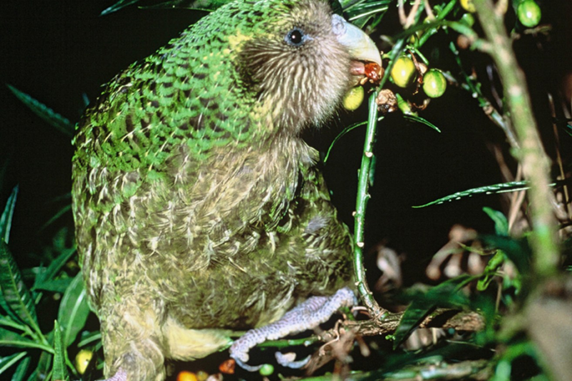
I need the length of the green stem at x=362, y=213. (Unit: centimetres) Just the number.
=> 14.5
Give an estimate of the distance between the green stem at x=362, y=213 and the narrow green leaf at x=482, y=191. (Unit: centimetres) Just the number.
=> 8.2
